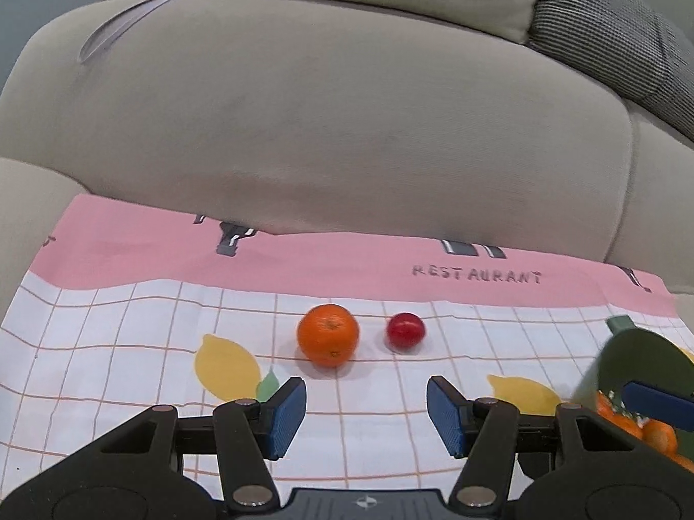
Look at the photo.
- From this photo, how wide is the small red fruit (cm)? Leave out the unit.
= 3.4
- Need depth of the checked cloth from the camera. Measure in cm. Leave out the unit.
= 28.0
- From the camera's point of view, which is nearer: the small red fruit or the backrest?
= small red fruit
